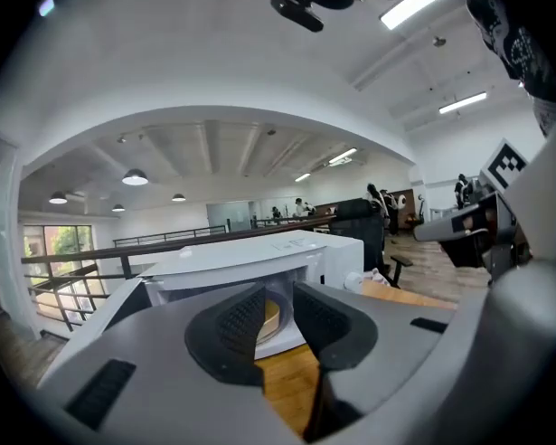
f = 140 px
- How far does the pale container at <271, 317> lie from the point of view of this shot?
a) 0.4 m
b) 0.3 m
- b) 0.3 m
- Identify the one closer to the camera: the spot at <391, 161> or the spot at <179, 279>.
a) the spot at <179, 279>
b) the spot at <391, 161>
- a) the spot at <179, 279>
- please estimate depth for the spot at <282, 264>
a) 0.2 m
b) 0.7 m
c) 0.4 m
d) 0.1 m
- a) 0.2 m
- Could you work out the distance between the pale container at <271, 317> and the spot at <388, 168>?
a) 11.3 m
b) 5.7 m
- b) 5.7 m
